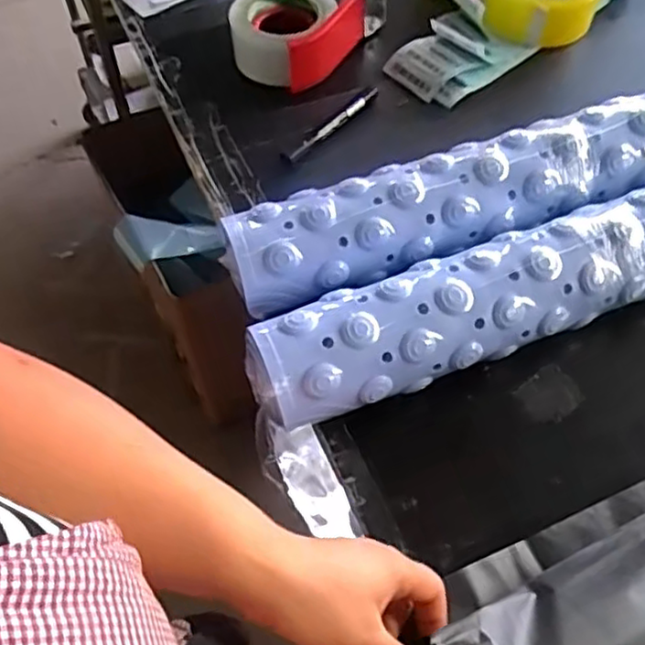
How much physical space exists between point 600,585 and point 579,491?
145 millimetres

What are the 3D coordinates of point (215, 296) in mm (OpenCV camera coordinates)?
(-235, -53, 1512)

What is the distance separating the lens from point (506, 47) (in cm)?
78.5

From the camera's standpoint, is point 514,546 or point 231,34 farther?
point 231,34

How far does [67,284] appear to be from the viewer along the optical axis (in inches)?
68.72

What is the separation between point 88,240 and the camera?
178.3 cm

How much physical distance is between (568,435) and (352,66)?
472mm

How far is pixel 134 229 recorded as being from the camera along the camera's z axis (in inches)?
47.63

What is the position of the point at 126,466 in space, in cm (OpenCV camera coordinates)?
(-10.2, 7.5, 34.9)

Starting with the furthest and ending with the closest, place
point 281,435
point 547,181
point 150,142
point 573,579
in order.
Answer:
point 150,142
point 281,435
point 547,181
point 573,579

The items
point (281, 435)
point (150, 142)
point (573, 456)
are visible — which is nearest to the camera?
point (573, 456)

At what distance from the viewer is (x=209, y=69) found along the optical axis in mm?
778

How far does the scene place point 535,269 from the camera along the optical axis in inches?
20.37

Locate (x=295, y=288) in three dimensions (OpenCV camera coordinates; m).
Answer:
(-0.021, -0.026, 0.551)

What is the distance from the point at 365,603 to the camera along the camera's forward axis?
362mm

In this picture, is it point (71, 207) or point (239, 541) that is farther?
point (71, 207)

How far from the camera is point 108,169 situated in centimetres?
147.8

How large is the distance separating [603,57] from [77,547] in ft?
2.687

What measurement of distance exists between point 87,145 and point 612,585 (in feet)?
4.294

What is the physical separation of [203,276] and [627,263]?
0.845m

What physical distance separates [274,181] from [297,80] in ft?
0.436

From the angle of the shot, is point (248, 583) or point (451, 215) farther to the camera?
point (451, 215)

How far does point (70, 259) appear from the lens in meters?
1.774
